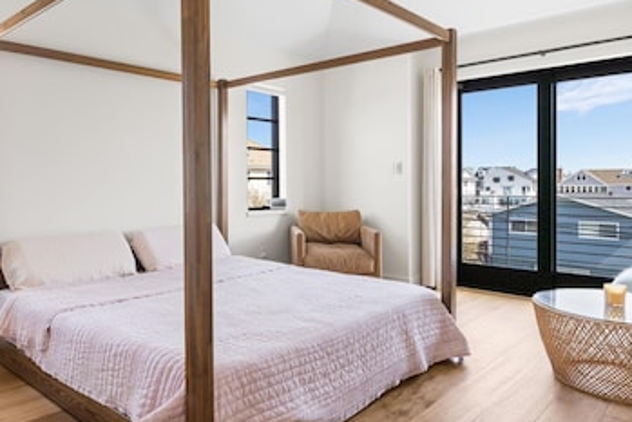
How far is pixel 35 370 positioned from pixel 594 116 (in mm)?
4636

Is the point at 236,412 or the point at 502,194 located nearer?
the point at 236,412

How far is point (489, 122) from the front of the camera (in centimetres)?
492

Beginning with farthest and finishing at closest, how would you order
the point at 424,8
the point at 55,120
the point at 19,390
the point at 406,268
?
the point at 406,268 > the point at 424,8 > the point at 55,120 > the point at 19,390

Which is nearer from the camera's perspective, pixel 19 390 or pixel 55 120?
pixel 19 390

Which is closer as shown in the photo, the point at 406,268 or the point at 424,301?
the point at 424,301

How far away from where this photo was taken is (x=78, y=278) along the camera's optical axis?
9.91ft

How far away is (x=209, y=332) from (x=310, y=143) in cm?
402

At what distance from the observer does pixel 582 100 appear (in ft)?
14.5

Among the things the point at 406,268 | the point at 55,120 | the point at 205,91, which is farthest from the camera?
the point at 406,268

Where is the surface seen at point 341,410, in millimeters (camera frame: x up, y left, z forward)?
(-882, -100, 2202)

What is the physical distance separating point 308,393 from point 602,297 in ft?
6.57

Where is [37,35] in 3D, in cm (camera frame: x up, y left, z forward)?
(120, 191, 310)

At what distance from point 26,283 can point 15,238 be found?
446mm

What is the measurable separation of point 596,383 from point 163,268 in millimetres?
2729

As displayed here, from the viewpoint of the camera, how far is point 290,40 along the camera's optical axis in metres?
4.87

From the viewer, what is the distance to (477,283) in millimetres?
5069

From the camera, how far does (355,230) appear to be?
4963mm

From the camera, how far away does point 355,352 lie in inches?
91.3

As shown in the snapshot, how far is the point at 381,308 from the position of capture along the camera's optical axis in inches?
102

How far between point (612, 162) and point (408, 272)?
2038 millimetres

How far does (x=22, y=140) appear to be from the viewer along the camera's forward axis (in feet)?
10.1

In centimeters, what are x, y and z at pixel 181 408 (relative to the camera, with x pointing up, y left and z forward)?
(-68, 47, 167)
